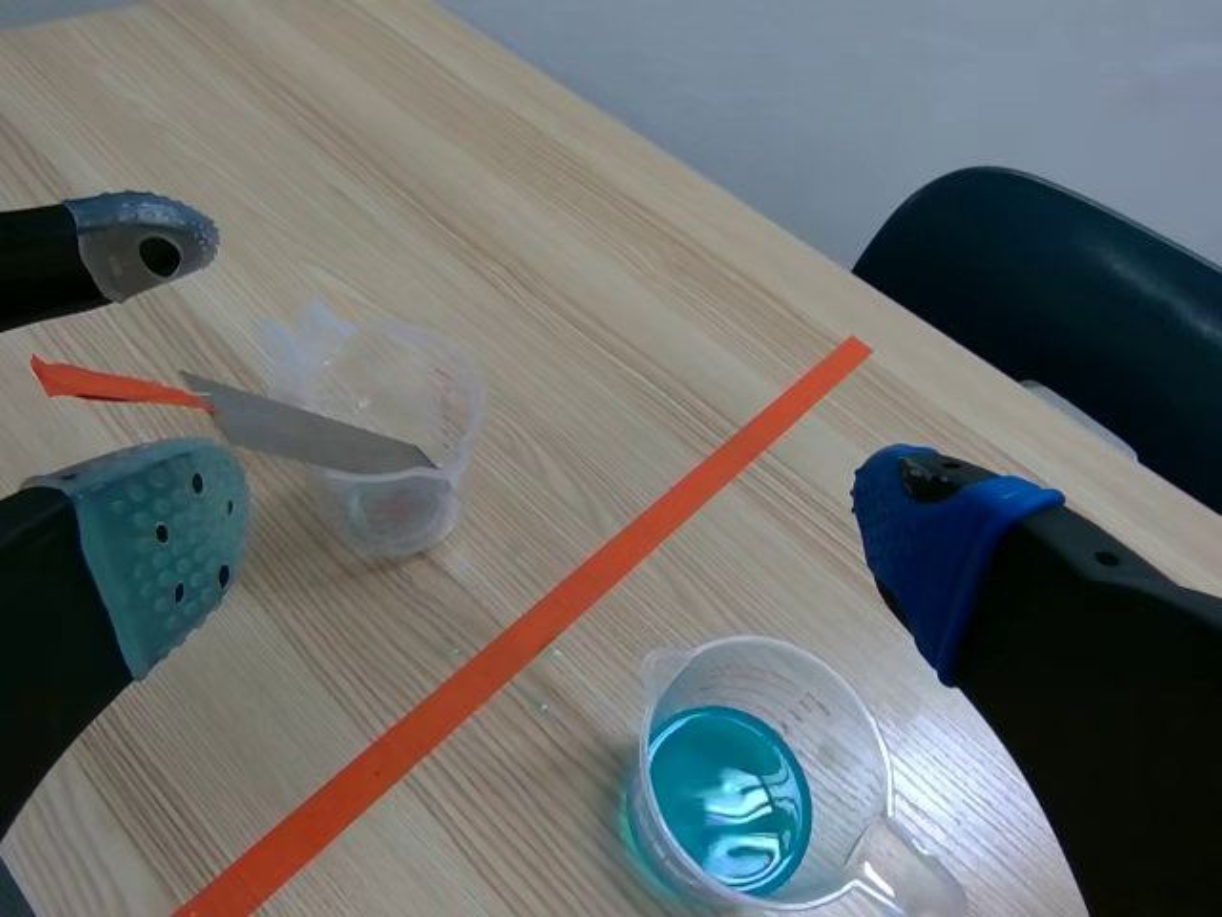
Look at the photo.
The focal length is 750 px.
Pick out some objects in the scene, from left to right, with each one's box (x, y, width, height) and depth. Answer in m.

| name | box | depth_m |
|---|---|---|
| orange tape strip | [176, 338, 695, 579] | 0.294 |
| clear plastic measuring cup | [263, 302, 220, 254] | 0.382 |
| clear plastic measuring cup | [626, 636, 340, 281] | 0.301 |
| black chair | [853, 168, 369, 344] | 0.571 |

